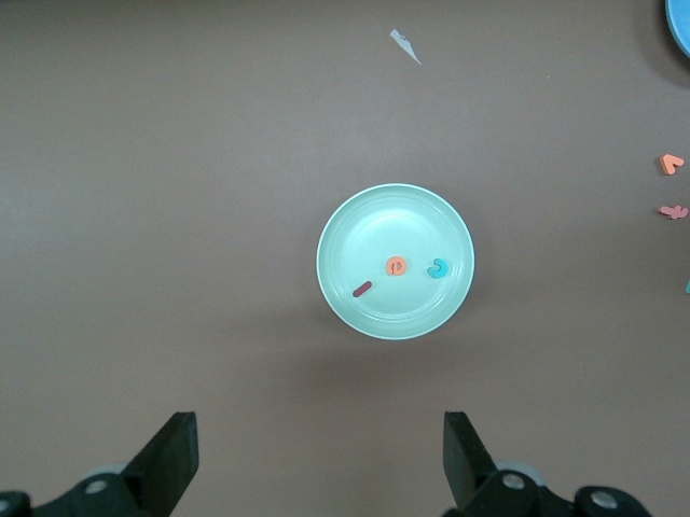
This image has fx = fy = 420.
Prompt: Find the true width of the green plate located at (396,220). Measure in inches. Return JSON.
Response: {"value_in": 7.7}

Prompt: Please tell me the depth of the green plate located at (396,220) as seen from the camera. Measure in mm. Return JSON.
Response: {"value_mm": 536}

